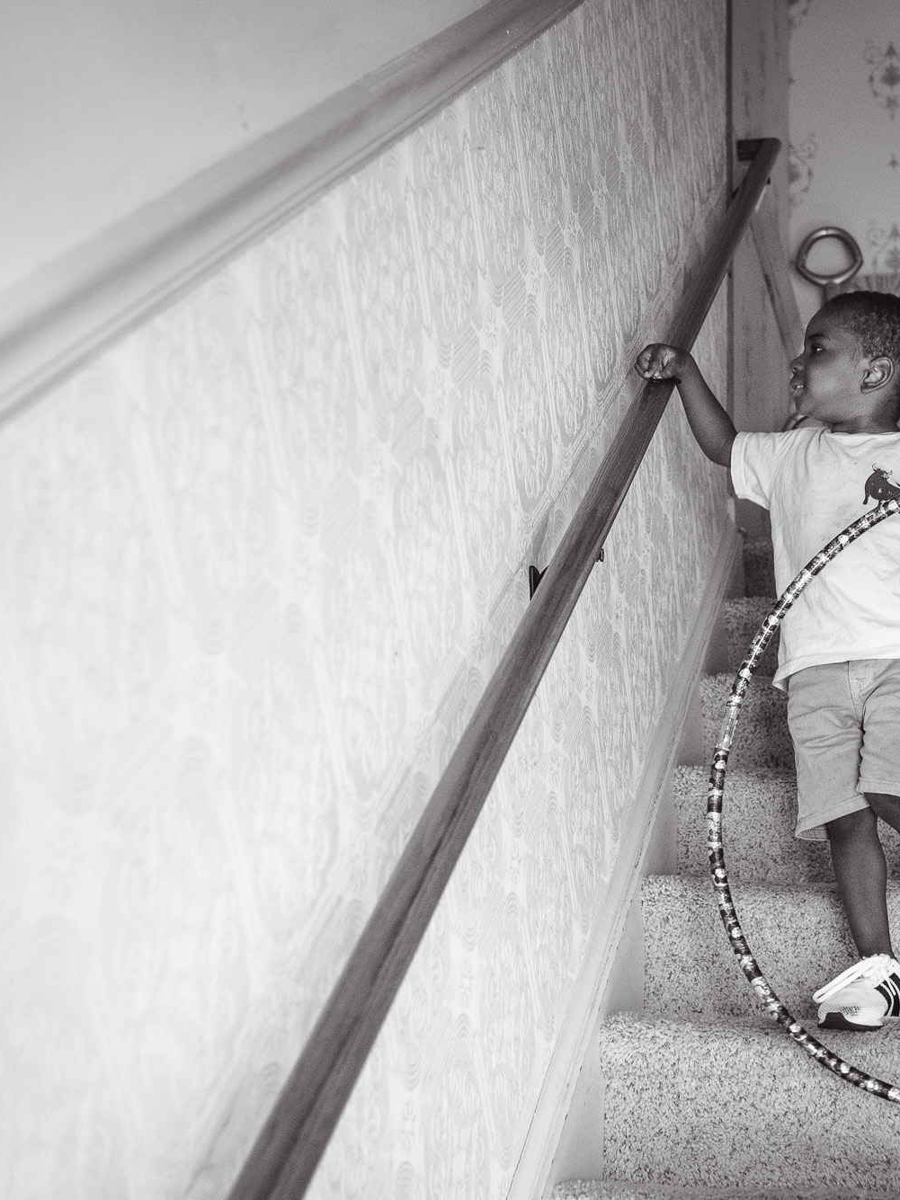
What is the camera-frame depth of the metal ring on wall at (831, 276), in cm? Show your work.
Edge pixels: (804, 279), (850, 233)
Actual span parallel to the image plane ≈ 19.6 cm
Span in pixels = √((850 - 804)² + (279 - 233)²) = 65 px
Focal length ≈ 1480 px
Depth = focal length × actual span / span in pixels = 1480 × 19.6 / 65 = 446.3 cm
